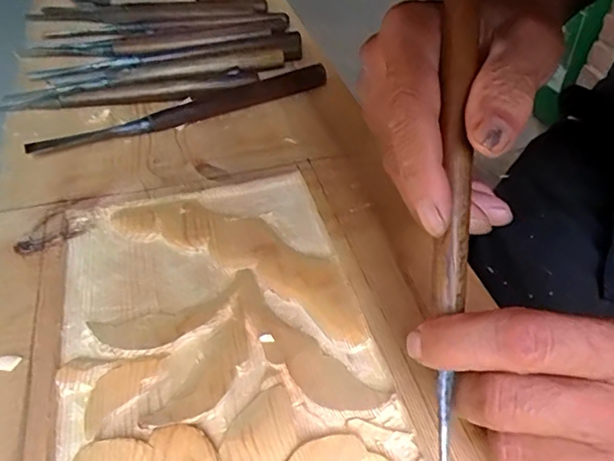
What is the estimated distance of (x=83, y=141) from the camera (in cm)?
42.2

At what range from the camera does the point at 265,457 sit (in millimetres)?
245

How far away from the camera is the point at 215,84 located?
47.3 centimetres

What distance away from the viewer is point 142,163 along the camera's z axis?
0.410 metres

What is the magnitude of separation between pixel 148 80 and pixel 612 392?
0.434 meters

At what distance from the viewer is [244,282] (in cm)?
32.3

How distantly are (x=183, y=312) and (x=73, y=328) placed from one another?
62 mm

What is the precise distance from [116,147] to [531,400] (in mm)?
359

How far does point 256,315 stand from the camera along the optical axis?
30.3cm

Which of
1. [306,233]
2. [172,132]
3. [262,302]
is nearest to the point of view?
[262,302]

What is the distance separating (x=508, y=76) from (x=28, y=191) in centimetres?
33.0

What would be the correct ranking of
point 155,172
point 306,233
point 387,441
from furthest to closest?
point 155,172
point 306,233
point 387,441

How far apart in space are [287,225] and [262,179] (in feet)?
0.162

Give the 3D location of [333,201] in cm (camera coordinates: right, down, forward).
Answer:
(1.9, -2.0, 37.0)

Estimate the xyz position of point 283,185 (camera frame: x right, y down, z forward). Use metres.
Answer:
(-0.017, -0.034, 0.396)

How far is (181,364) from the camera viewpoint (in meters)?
0.287

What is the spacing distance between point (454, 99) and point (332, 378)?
0.498 feet

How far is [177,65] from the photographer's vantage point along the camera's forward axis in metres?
0.498

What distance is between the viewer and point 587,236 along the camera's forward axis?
351 millimetres

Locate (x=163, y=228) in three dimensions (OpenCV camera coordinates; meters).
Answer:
(-0.097, -0.002, 0.356)

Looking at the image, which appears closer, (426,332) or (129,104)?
(426,332)

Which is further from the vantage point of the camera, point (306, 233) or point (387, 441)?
point (306, 233)

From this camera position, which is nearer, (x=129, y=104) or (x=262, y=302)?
(x=262, y=302)
